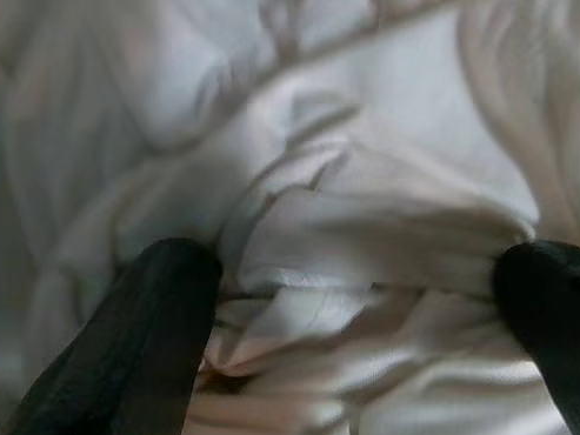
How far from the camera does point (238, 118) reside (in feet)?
0.318

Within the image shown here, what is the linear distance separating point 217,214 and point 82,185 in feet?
0.098

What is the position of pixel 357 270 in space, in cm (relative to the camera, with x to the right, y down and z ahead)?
(1.4, 1.1, 9.6)

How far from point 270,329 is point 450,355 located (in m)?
0.037

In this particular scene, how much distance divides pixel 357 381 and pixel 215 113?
0.200ft

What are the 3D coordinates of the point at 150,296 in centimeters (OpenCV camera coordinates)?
(-2.2, 1.2, 7.5)

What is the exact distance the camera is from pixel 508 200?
0.100 m

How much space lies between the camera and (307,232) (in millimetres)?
97

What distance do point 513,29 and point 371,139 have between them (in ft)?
0.125

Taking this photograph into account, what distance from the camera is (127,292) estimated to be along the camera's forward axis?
77mm

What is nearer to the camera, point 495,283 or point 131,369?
point 131,369

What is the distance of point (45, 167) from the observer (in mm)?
109

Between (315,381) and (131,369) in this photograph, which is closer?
(131,369)

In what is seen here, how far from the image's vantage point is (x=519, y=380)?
9.3 cm

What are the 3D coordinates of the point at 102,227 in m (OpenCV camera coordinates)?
(-0.037, 0.002, 0.097)

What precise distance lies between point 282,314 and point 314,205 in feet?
0.076

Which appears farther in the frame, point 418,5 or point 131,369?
point 418,5

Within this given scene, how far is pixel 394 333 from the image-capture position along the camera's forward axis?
3.73 inches

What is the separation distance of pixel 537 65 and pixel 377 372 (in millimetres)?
73

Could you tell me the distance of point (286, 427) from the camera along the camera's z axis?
0.091 m

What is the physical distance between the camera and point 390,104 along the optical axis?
0.100m
